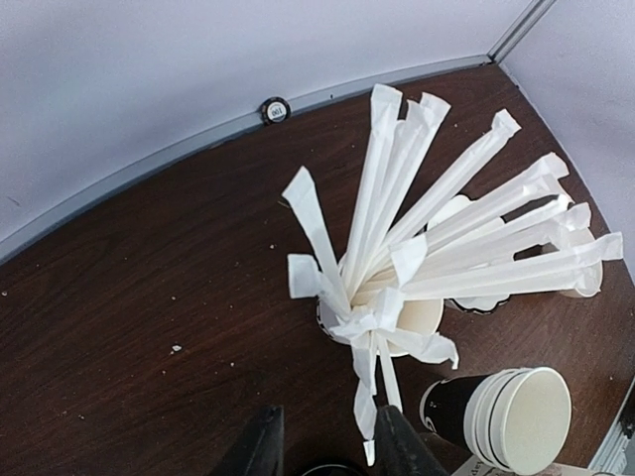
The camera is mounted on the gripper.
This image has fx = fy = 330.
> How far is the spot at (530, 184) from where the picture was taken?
Estimated at 152 millimeters.
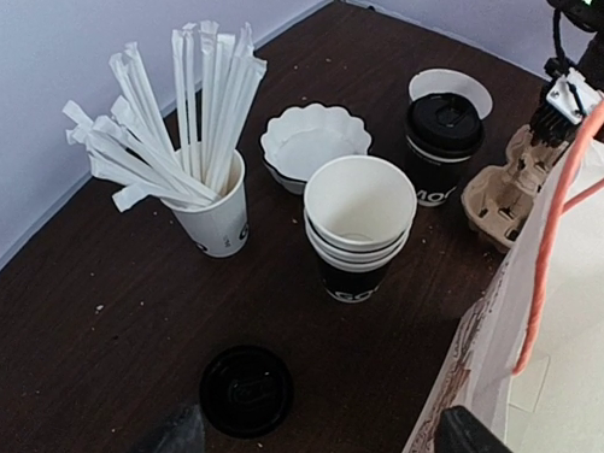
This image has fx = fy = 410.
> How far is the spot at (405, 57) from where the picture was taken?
Estimated at 653 millimeters.
